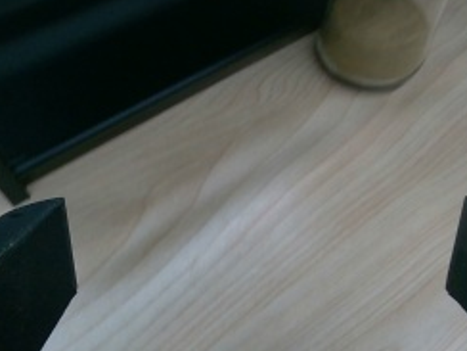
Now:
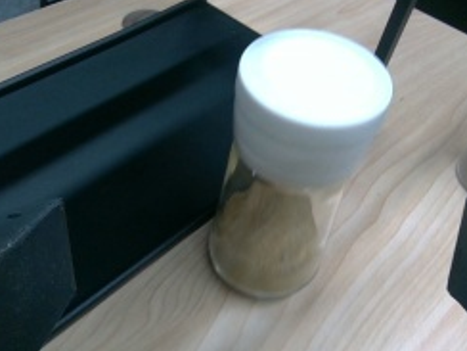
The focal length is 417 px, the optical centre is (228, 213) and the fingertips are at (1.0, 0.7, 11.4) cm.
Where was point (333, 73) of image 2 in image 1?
out of view
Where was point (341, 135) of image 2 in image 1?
out of view
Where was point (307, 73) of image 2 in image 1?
out of view
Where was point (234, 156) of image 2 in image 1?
out of view
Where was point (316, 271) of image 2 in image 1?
[420, 67]
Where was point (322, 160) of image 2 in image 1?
out of view
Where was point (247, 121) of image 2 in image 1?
out of view
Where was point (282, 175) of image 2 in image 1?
out of view
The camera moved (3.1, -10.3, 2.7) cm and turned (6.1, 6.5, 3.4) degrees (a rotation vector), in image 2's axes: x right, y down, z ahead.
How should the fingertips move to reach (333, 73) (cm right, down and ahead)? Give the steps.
In image 1: out of view, so can't triangulate
Estimated depth ≈ 16.3 cm
Right of the camera = (x - centre x) × depth / focal length = (333 - 228) × 16.3 / 417 = 4.1 cm
Down from the camera = (y - centre y) × depth / focal length = (73 - 213) × 16.3 / 417 = -5.5 cm
Offset = (right, down, depth) - fingertips = (4.1, -5.5, 16.3) - (1.0, 0.7, 11.4) = (3.1, -6.2, 4.9) cm
Between the fingers? no
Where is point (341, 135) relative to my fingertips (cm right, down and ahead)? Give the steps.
In image 1: out of view, so can't triangulate
Estimated depth ≈ 15.4 cm
Right of the camera = (x - centre x) × depth / focal length = (341 - 228) × 15.4 / 417 = 4.2 cm
Down from the camera = (y - centre y) × depth / focal length = (135 - 213) × 15.4 / 417 = -2.9 cm
Offset = (right, down, depth) - fingertips = (4.2, -2.9, 15.4) - (1.0, 0.7, 11.4) = (3.2, -3.6, 4.0) cm
Between the fingers? no
